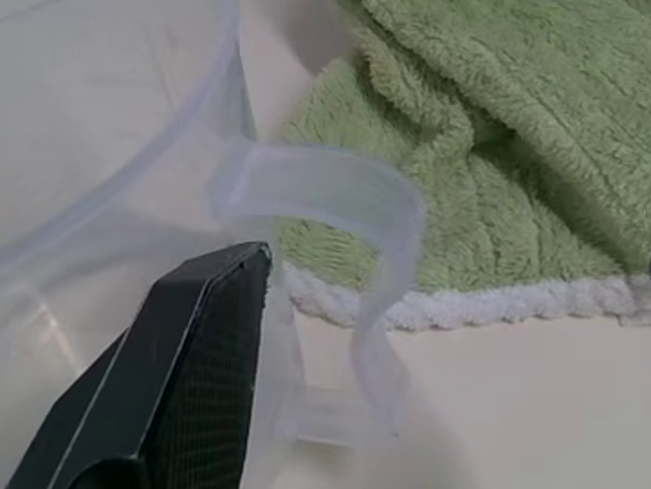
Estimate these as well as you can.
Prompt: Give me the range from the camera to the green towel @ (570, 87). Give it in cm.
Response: About 20.3 centimeters from the camera.

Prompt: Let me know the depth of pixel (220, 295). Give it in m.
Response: It's 0.078 meters away.

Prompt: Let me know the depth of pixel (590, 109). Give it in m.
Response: Pixel (590, 109) sits about 0.198 meters away.

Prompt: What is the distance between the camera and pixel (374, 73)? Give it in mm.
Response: It's 217 millimeters away.

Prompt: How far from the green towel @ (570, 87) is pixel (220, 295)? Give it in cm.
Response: My estimate is 15.8 centimeters.

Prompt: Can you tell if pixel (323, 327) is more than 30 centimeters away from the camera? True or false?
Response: false

